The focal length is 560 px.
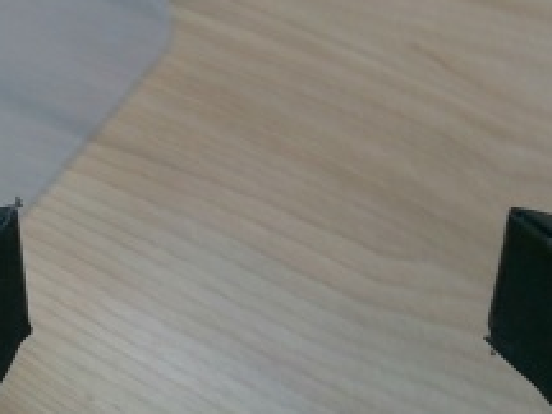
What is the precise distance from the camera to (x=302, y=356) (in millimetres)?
172

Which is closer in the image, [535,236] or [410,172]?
[535,236]

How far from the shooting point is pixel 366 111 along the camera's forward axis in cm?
22.4

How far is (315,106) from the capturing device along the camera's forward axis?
0.225 m

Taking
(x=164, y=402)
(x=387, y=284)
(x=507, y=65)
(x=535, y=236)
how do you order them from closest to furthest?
(x=535, y=236) < (x=164, y=402) < (x=387, y=284) < (x=507, y=65)

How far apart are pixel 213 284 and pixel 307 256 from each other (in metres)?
0.033

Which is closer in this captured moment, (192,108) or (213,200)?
(213,200)

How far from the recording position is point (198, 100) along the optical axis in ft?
0.734

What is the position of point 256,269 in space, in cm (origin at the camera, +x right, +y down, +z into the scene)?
(-0.7, 2.1, 18.6)

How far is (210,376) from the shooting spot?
167 mm

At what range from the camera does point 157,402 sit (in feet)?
0.532

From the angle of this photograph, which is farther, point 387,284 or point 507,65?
point 507,65

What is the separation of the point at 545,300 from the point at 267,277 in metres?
0.107

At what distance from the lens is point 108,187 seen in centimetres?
20.0

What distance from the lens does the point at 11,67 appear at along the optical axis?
8.90 inches

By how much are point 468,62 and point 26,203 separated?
0.186m

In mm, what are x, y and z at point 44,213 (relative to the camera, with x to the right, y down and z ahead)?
(-84, 2, 194)

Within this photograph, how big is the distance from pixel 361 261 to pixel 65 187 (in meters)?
0.110

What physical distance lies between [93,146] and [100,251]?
0.047 m

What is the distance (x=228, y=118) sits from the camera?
0.219 meters

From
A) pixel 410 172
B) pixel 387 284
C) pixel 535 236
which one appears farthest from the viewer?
pixel 410 172

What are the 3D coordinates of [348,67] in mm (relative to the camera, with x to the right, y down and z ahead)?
(30, -58, 236)

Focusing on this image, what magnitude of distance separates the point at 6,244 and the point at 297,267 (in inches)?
4.59
